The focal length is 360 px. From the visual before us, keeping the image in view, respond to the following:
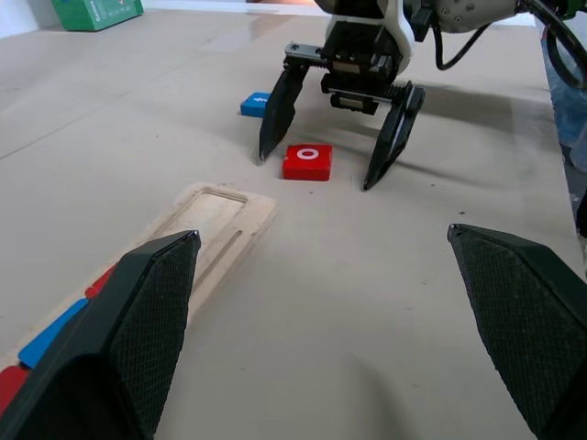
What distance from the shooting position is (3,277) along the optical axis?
7.05 inches

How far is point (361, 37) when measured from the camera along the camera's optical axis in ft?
0.727

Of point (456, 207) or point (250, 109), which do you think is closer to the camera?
point (456, 207)

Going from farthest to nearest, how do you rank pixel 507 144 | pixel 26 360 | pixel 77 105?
1. pixel 77 105
2. pixel 507 144
3. pixel 26 360

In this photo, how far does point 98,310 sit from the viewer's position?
2.44 inches

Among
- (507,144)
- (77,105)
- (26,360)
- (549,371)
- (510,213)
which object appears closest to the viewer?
(549,371)

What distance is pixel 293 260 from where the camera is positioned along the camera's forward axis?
179 millimetres

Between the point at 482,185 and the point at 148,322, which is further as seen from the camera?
the point at 482,185

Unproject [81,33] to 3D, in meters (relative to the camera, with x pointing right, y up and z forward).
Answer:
(-0.342, 0.303, 0.572)

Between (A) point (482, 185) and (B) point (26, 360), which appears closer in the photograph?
(B) point (26, 360)

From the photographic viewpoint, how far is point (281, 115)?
258 millimetres

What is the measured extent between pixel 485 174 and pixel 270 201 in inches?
5.27

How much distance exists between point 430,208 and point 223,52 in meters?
0.355

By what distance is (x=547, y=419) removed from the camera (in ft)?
0.210

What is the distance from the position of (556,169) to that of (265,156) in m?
0.186

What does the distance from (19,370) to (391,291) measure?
5.90 inches

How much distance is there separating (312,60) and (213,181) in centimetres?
10.6

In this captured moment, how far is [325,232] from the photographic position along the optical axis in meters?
0.193

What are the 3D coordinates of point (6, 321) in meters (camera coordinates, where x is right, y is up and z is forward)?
(-0.129, -0.045, 0.160)

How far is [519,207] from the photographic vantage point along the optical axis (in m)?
0.199

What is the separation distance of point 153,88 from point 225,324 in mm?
295

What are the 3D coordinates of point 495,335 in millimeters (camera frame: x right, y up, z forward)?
(45, -26, 81)

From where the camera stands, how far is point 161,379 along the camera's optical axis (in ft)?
0.242
